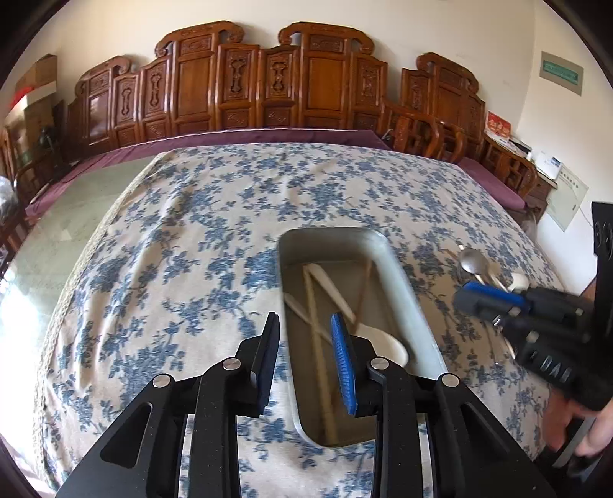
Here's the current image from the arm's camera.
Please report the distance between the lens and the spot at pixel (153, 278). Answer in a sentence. The camera depth at the spot at pixel (153, 278) is 252 millimeters.
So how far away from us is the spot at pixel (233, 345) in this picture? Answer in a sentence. The camera is separated from the spot at pixel (233, 345) by 209 millimeters.
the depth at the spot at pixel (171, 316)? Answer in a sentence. The spot at pixel (171, 316) is at a depth of 222 millimeters.
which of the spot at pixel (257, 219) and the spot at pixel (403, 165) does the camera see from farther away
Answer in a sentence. Of the spot at pixel (257, 219) and the spot at pixel (403, 165), the camera is farther from the spot at pixel (403, 165).
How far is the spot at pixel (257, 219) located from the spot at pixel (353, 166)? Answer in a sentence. The direct distance between the spot at pixel (257, 219) and the spot at pixel (353, 166) works out to 295 millimeters.
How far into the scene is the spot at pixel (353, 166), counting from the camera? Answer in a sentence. The estimated depth of the spot at pixel (353, 166) from the camera is 512 millimeters.
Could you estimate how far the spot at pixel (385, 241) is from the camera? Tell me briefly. The depth of the spot at pixel (385, 241) is 251 millimeters.
